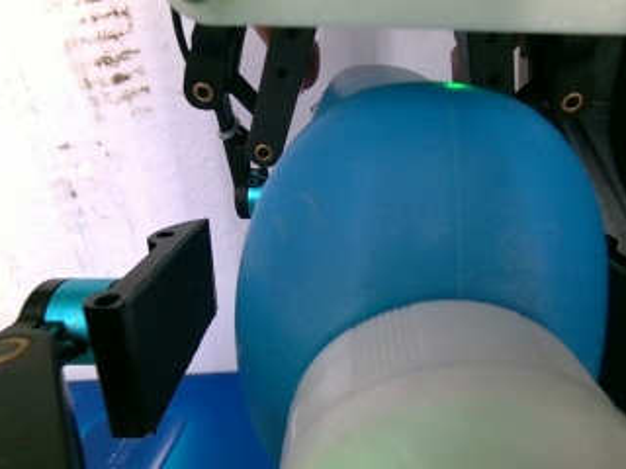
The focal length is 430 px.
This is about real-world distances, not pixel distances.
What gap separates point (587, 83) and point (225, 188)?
0.712 ft

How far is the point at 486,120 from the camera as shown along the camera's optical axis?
0.06 metres

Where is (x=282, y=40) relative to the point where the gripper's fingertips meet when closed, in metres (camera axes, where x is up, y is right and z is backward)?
(0.057, -0.025, -0.009)

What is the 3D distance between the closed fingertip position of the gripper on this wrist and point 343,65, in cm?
17.6

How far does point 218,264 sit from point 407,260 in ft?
0.86

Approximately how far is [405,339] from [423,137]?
0.03 meters

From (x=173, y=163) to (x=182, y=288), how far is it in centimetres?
20.7

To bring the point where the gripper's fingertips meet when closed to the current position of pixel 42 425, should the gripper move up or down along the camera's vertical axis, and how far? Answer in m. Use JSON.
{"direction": "down", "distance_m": 0.020}

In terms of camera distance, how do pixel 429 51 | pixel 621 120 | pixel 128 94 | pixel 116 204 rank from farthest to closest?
1. pixel 621 120
2. pixel 116 204
3. pixel 128 94
4. pixel 429 51

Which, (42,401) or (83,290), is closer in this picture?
(42,401)

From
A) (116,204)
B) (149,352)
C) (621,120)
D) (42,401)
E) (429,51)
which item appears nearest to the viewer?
(42,401)

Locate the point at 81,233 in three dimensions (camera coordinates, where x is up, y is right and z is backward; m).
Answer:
(0.001, -0.162, -0.306)

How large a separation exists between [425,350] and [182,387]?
317mm

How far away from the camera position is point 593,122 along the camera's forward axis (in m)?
0.34

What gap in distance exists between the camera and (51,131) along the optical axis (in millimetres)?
281

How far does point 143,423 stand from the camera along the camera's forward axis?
3.10 inches

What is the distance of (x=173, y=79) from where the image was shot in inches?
10.37

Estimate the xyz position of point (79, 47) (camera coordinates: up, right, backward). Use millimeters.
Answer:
(112, -140, -262)

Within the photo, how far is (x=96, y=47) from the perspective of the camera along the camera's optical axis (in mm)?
261

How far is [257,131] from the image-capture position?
0.14m

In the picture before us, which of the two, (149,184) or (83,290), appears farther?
(149,184)

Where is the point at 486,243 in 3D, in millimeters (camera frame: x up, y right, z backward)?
(-1, 24, -57)

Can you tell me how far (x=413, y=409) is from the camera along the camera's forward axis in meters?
0.04

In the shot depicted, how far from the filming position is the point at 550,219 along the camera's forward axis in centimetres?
5.8

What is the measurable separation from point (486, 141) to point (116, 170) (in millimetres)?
277

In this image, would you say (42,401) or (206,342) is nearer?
(42,401)

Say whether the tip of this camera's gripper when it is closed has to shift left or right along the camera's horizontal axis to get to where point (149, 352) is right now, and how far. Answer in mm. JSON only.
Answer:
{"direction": "left", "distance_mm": 46}
